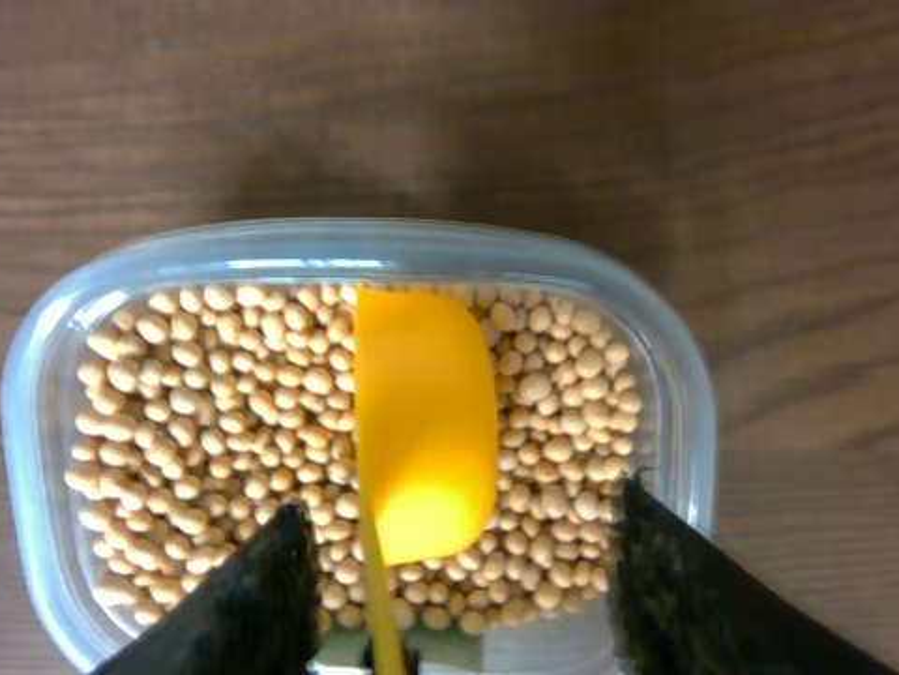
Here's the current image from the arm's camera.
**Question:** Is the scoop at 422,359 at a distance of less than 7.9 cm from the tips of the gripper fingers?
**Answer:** Yes.

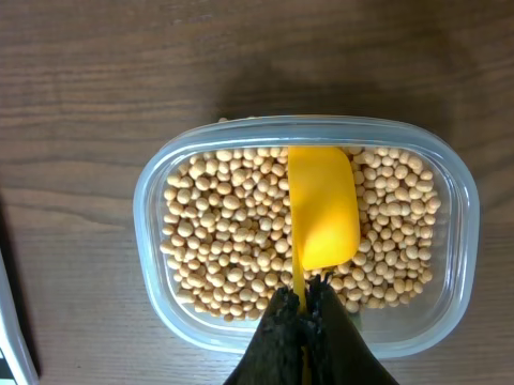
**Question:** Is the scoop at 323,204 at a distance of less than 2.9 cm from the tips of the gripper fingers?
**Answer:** No.

